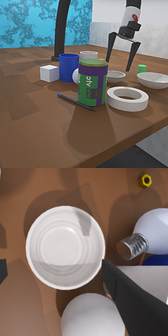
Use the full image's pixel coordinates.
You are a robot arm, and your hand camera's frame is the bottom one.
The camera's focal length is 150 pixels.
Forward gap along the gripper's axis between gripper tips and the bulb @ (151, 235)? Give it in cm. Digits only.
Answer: 4.6
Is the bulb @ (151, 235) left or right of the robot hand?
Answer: right
